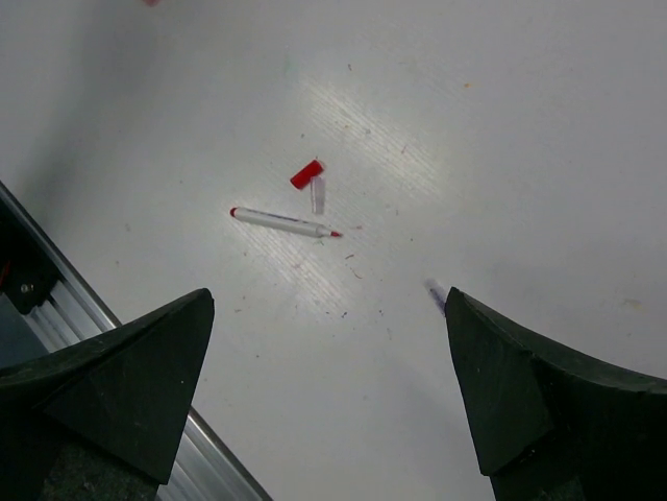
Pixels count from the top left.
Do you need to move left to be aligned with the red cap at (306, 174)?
Yes.
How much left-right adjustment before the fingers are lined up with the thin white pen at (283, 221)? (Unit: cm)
Left: 5.0 cm.
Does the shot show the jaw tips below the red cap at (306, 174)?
Yes.
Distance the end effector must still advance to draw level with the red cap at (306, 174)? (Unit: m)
0.213 m.
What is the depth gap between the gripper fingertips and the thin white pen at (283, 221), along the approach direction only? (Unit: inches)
7.2 in.
